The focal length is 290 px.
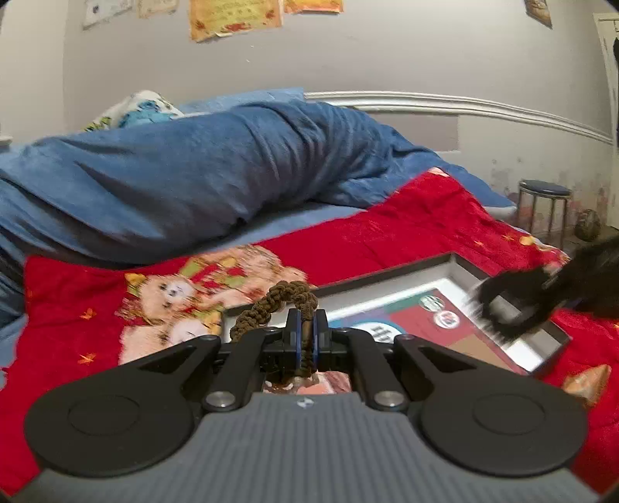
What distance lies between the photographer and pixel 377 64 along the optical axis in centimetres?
102.7

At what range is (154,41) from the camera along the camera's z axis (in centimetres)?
85.3

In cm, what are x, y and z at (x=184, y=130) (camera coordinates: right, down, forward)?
(-24.2, -23.0, 50.5)

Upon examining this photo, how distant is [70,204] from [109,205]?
0.265 feet

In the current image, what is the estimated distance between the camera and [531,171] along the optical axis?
1.293 m

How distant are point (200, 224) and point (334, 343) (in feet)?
1.699

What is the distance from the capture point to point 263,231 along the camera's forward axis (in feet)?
2.156

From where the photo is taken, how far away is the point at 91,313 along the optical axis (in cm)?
36.2

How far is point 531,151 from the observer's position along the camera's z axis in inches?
49.08

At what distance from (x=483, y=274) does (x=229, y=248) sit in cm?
47.8

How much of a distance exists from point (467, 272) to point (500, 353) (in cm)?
13.6

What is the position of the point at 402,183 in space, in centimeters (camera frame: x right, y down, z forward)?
(24.7, -16.2, 70.0)

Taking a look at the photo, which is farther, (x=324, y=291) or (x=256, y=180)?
(x=256, y=180)

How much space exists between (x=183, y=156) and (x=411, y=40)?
45.01 inches

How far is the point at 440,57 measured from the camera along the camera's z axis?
1.029 m

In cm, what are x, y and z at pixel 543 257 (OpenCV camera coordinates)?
(40.1, 2.0, 36.5)

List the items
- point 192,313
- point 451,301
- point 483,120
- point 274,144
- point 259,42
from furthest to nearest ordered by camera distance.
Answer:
point 483,120, point 259,42, point 274,144, point 192,313, point 451,301

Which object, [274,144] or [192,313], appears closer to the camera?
[192,313]

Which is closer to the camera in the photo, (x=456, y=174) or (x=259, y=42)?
(x=456, y=174)

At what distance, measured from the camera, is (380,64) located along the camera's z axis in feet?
3.371

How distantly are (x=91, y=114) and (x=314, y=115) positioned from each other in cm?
104.2

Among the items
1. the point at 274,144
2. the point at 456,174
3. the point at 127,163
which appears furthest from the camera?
the point at 456,174

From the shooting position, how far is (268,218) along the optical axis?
73.0 centimetres
